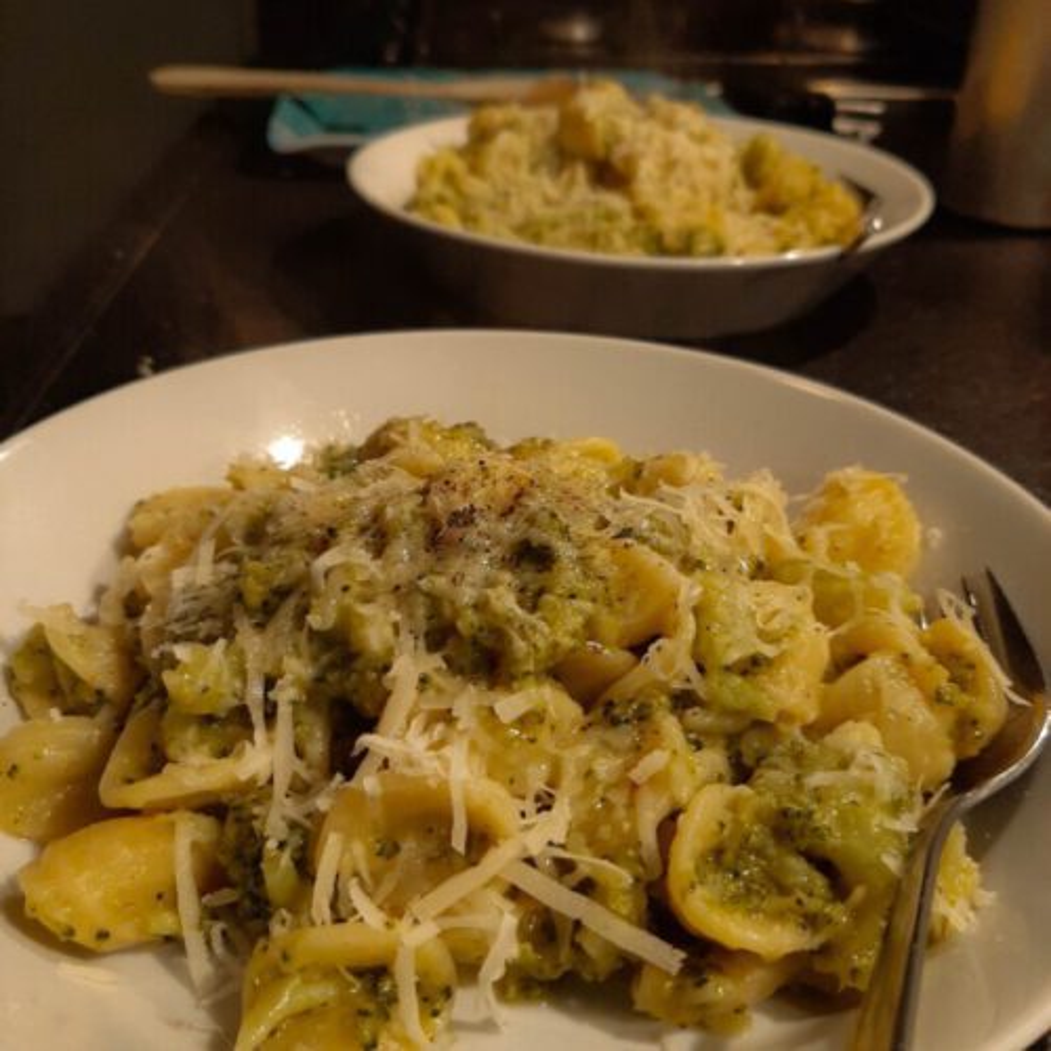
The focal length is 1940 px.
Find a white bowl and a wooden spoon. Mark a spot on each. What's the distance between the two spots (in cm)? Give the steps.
White bowl: pixel (637, 278), depth: about 68.5 cm
Wooden spoon: pixel (352, 83), depth: about 89.6 cm
Gap across the image: about 16.8 cm
Depth gap = 89.6 - 68.5 = 21.1 cm
Distance = sqrt(gap across the image^2 + depth gap^2) = sqrt(16.8^2 + 21.1^2) = 27.0 cm
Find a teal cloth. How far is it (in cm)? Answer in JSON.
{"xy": [398, 114], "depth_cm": 95.0}
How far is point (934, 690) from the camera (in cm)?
51.5
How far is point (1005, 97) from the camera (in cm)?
87.1
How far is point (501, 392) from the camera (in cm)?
62.0
